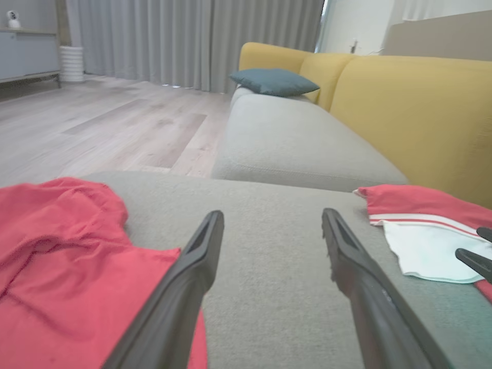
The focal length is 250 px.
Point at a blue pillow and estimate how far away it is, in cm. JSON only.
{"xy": [279, 82], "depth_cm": 160.5}
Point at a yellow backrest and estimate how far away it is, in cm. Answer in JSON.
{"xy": [470, 121], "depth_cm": 59.2}
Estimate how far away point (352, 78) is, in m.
1.312
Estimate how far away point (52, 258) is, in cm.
20.7
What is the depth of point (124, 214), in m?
0.280
